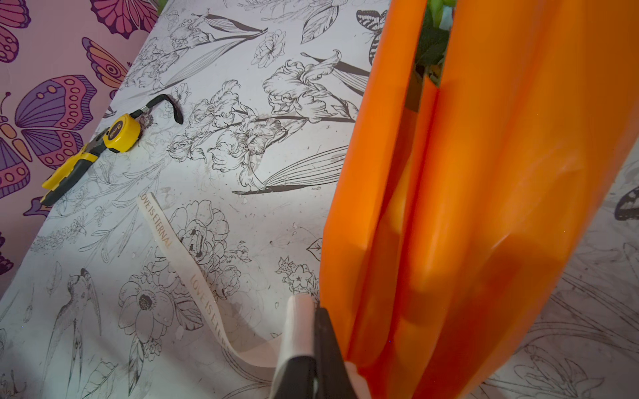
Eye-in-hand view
From the lens, the spot at (279,129) is about 274 millimeters away.
Comparing the spot at (474,169) and the spot at (192,107), the more distant object is the spot at (192,107).
Of the spot at (523,195) and the spot at (158,181), the lower depth value goes to the spot at (523,195).
